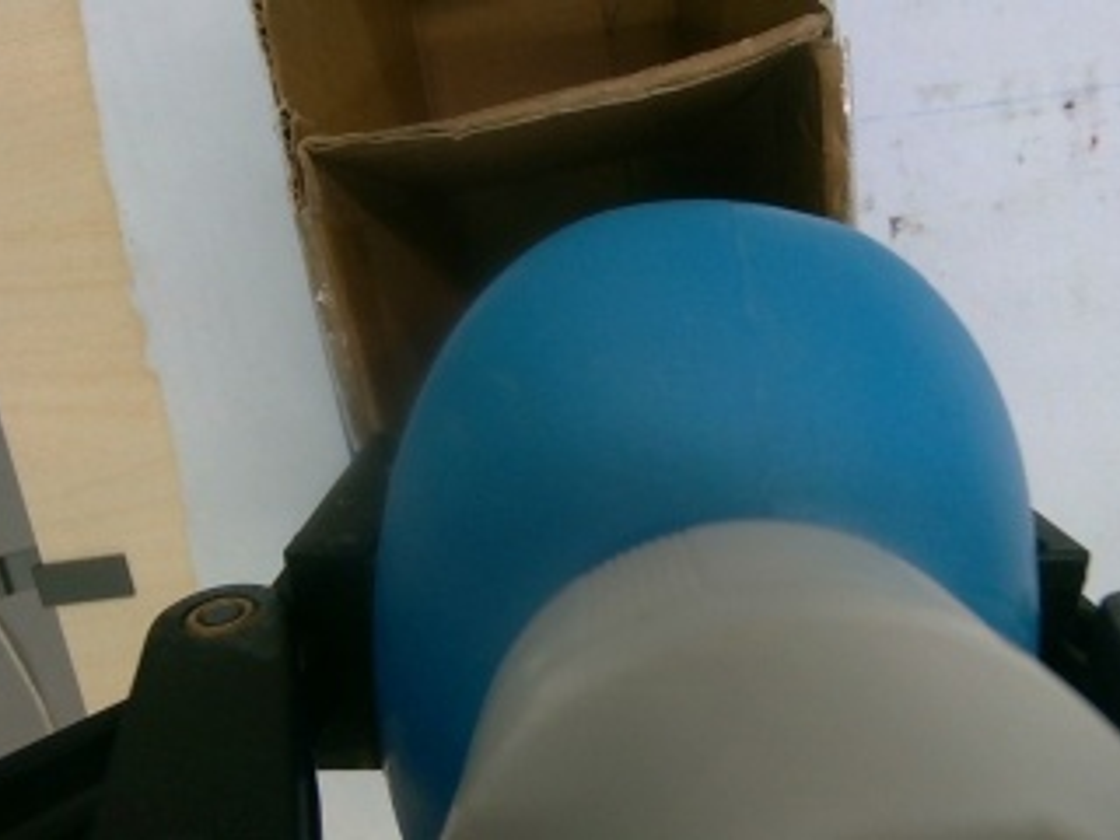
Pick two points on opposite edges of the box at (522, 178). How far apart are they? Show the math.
Actual size ≈ 10.1 cm
Opposite edges: (298, 223), (844, 115)
Apparent size = sqrt((844 - 298)^2 + (223 - 115)^2) = 557 px
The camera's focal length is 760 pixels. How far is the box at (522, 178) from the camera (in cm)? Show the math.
Distance from the camera = focal length * actual size / apparent size = 760 * 10.1 / 557 = 13.8 cm
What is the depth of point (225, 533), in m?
0.34
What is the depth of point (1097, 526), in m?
0.32
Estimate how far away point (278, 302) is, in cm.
31.7
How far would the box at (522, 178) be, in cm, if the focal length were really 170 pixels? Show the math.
Distance from the camera = focal length * actual size / apparent size = 170 * 10.1 / 557 = 3.1 cm
